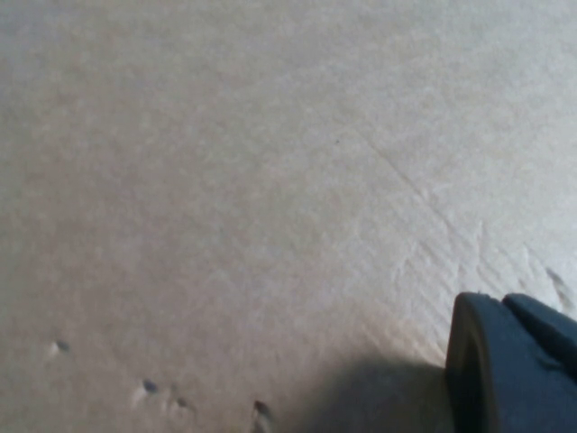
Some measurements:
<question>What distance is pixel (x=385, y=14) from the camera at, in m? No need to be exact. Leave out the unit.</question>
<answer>0.17</answer>
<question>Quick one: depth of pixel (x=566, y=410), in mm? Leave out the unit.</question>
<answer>75</answer>
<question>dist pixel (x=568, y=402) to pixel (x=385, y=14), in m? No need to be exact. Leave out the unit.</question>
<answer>0.13</answer>
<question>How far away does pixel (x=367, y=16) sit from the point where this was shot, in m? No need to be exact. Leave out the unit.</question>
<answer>0.16</answer>
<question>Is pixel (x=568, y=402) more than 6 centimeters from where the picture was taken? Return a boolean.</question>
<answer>true</answer>
